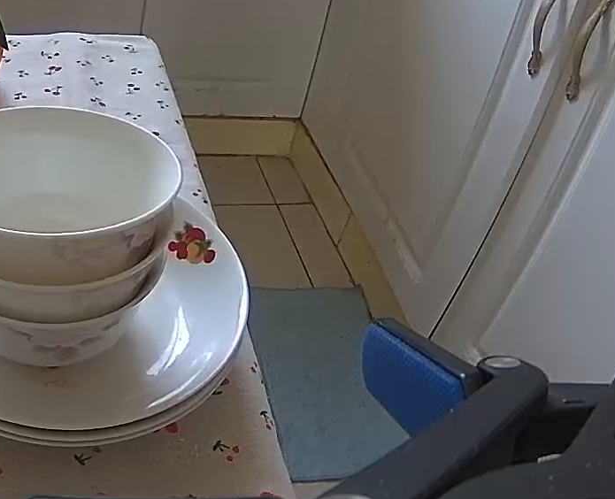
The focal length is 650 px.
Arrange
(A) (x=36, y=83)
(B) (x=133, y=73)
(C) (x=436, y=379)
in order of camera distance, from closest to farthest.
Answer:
(C) (x=436, y=379) → (A) (x=36, y=83) → (B) (x=133, y=73)

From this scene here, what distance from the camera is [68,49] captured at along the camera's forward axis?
0.563m

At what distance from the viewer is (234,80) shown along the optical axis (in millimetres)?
1339

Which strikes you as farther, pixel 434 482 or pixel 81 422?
pixel 81 422

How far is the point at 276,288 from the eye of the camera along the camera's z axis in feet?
3.903

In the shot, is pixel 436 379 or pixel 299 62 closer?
pixel 436 379

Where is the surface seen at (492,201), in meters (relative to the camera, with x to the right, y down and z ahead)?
(0.253, -0.059, 0.870)

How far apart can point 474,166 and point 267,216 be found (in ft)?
1.777

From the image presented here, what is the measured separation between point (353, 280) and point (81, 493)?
1.007 meters

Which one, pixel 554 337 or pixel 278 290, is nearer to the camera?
pixel 554 337

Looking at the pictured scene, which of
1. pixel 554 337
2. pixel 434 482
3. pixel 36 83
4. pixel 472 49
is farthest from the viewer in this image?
pixel 472 49

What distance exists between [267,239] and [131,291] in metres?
1.025

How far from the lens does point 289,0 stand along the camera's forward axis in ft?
4.074

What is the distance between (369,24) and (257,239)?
0.458 meters

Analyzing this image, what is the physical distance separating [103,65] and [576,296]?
0.585 m

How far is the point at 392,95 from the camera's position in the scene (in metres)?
1.103

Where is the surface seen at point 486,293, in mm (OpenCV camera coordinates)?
(252, 64, 902)

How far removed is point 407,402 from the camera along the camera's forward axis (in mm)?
121

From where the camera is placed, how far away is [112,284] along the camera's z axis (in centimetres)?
24.6

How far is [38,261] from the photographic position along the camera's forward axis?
8.81 inches

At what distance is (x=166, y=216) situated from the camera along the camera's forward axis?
0.252 meters

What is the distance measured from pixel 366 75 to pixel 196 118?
0.399 metres

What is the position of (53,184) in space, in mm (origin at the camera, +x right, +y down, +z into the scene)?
(-117, -29, 288)
